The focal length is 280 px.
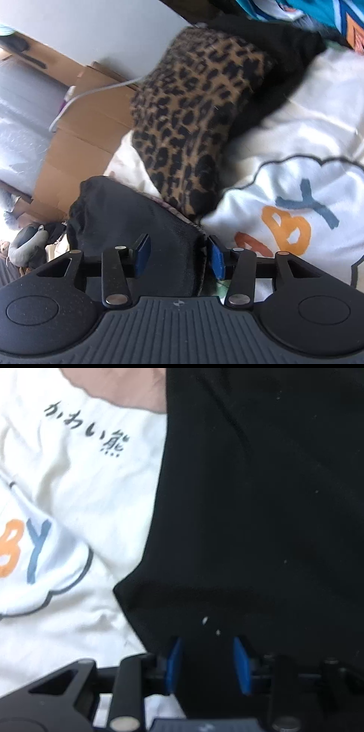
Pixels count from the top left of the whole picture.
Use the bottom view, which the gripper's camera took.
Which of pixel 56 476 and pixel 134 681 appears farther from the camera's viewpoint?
pixel 56 476

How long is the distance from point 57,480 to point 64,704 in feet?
0.617

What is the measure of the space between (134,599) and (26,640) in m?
0.106

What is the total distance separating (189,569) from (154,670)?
0.317 ft

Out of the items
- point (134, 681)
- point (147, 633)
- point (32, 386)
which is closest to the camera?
point (134, 681)

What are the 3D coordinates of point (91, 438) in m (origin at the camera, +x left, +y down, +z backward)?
(0.075, -0.092, -0.205)

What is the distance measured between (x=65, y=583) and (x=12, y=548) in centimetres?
7.0

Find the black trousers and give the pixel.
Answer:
[284,493]

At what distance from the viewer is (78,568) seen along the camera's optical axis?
0.623 ft

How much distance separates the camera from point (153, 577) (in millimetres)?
183

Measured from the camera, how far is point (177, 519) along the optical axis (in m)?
0.188

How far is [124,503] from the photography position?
0.192 m

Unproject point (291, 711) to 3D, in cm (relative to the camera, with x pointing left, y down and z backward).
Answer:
(-2.7, 4.0, -5.5)

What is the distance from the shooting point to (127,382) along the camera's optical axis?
20.8 cm

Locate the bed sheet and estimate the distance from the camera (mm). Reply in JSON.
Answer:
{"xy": [22, 606], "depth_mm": 198}

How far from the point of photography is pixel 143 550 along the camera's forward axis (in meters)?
0.189

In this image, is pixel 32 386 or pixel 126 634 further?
pixel 32 386

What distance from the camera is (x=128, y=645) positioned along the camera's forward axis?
0.584ft

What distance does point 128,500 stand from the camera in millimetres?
192
